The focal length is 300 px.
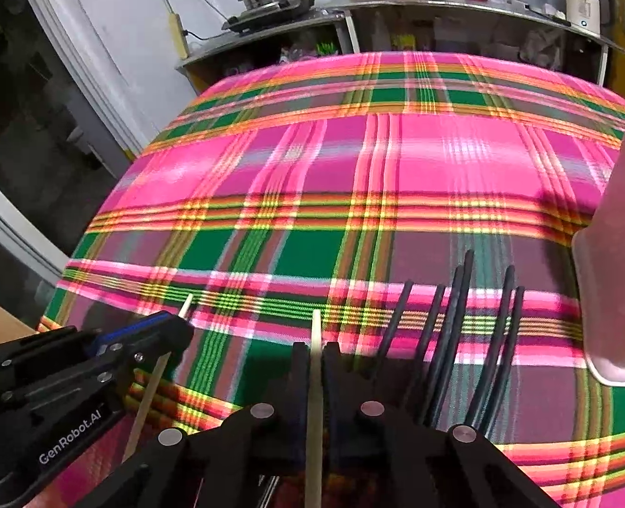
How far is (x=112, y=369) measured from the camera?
0.097 m

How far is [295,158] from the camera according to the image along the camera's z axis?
23.5 centimetres

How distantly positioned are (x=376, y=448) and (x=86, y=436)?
3.71 inches

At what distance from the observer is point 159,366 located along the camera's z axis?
0.481 feet

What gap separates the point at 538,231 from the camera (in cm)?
14.0

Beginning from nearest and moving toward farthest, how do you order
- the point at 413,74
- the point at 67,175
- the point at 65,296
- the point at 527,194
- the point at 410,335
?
the point at 410,335 < the point at 527,194 < the point at 65,296 < the point at 413,74 < the point at 67,175

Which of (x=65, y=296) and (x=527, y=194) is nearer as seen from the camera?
(x=527, y=194)

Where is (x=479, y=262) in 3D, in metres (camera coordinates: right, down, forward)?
(0.090, 0.003, 0.142)

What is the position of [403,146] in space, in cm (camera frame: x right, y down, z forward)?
(7.0, -8.4, 21.2)

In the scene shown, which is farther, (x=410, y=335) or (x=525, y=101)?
(x=525, y=101)

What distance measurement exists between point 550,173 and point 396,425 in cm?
21.1

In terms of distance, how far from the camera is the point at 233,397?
0.135m

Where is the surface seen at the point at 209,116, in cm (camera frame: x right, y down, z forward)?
(-14.1, -19.2, 36.1)

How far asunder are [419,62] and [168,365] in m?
0.438

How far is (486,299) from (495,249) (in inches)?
1.30

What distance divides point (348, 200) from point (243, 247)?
76 mm

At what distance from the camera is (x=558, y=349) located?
0.102 meters

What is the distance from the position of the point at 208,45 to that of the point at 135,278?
1286 millimetres

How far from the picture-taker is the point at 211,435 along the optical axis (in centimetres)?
6.8

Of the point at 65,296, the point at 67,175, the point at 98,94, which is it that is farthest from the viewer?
the point at 67,175

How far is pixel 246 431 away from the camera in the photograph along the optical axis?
0.221 ft

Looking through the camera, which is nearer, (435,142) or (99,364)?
(99,364)

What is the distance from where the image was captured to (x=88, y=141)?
4.775 feet
